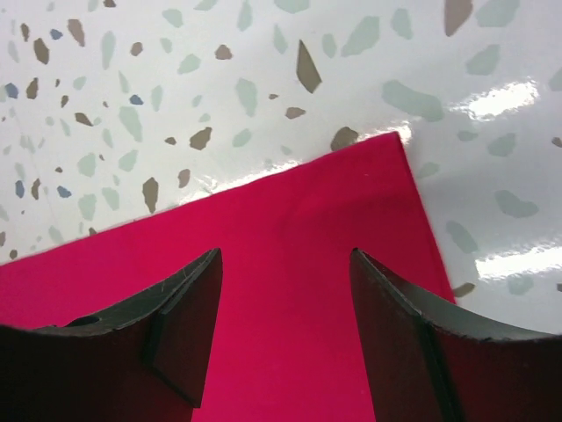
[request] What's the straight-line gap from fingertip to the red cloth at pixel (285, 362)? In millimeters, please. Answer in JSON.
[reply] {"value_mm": 107}
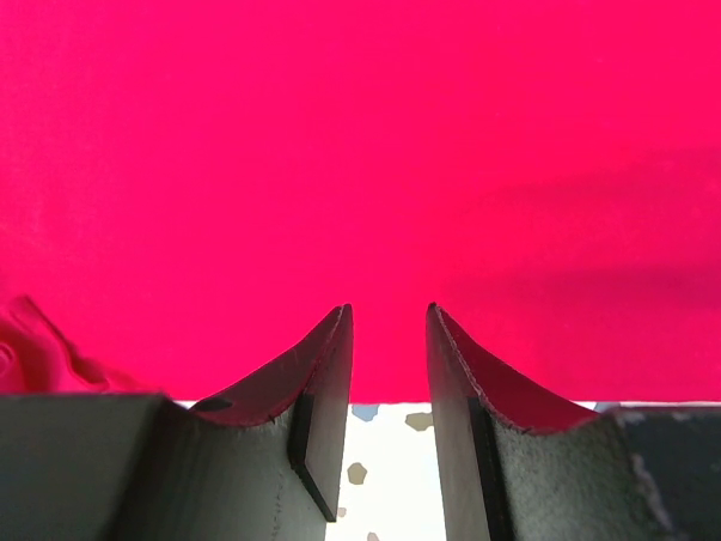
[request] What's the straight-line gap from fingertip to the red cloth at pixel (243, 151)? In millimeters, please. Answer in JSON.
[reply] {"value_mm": 153}
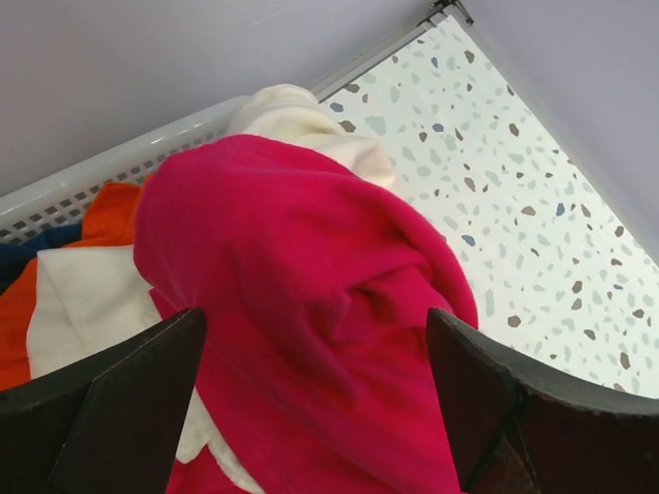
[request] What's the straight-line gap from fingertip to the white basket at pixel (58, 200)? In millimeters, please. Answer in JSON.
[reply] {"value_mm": 230}
